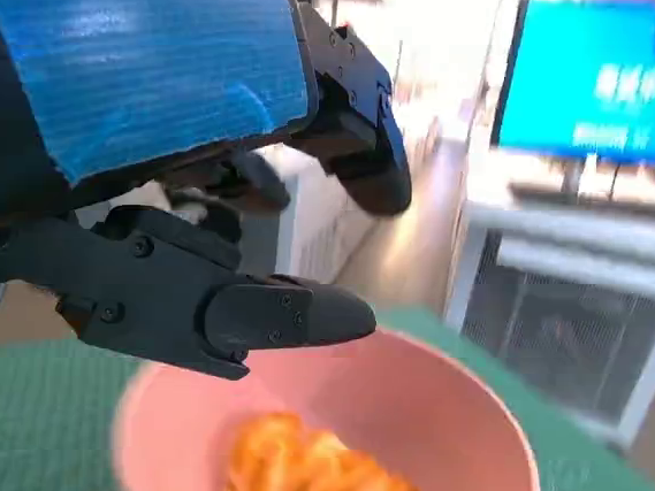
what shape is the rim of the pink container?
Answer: round, like a circle
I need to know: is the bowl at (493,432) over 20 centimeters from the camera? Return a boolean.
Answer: True
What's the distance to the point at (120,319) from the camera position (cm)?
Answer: 8.1 centimeters
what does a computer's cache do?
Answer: it keeps frequently used data close by so it can be reached faster.
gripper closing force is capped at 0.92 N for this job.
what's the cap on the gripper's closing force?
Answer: the closing force is capped at 0.92 N.
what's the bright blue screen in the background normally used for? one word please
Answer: viewing
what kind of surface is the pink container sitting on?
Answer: it's sitting on a green surface.
